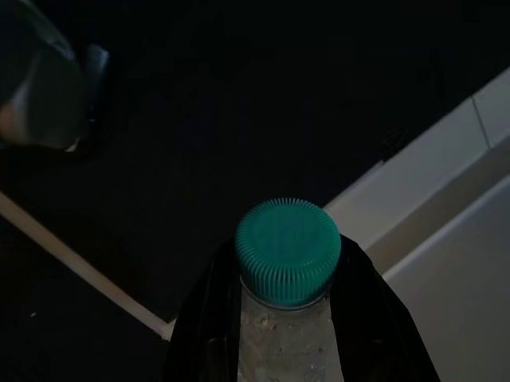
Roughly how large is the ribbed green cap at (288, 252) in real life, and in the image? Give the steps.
Real size: about 3.1 cm
Edge pixels: (288, 198), (288, 306)
Size in the image = 306 - 198 = 108 px
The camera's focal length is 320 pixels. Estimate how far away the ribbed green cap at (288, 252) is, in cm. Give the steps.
Distance from the camera = focal length * real size / size in the image = 320 * 3.1 / 108 = 9.2 cm
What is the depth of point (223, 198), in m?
0.573
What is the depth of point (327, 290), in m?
0.089
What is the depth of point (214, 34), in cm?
50.1
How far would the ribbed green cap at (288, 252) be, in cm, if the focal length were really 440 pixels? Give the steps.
Distance from the camera = focal length * real size / size in the image = 440 * 3.1 / 108 = 12.6 cm
